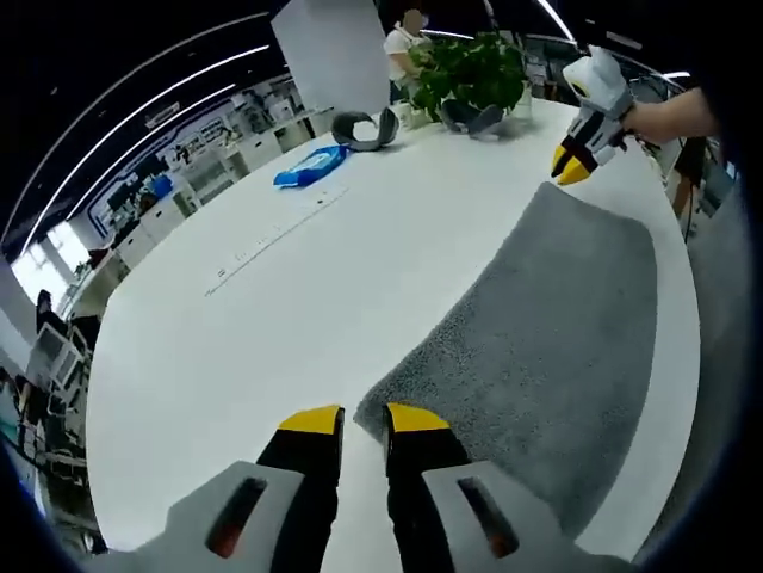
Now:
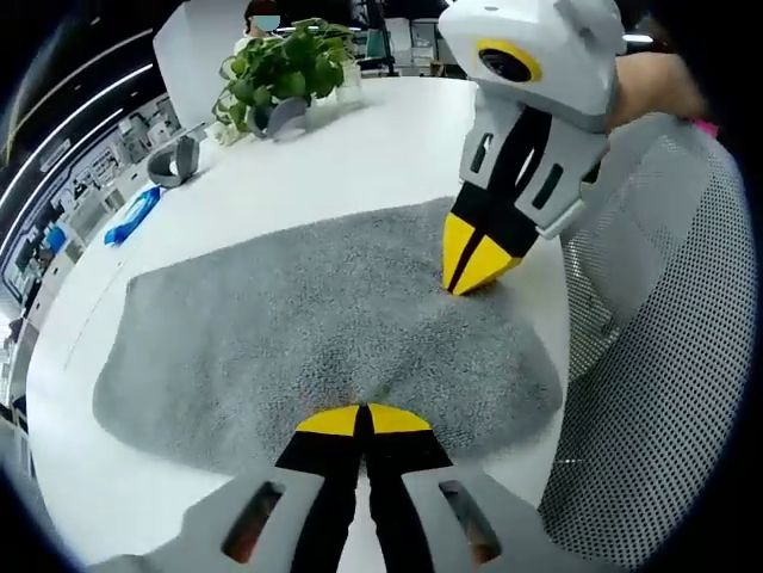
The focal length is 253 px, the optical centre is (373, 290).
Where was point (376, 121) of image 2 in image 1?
hidden
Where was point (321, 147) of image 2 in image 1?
[532, 157]
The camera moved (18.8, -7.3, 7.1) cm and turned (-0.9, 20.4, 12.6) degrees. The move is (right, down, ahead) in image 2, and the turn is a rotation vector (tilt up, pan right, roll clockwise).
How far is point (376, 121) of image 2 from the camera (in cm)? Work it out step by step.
Match in image 1: hidden, so can't triangulate
Estimated depth: about 43.7 cm
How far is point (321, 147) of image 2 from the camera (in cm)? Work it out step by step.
Match in image 1: (532, 157)
Lens distortion: too large to triangulate
Estimated depth: about 36.7 cm
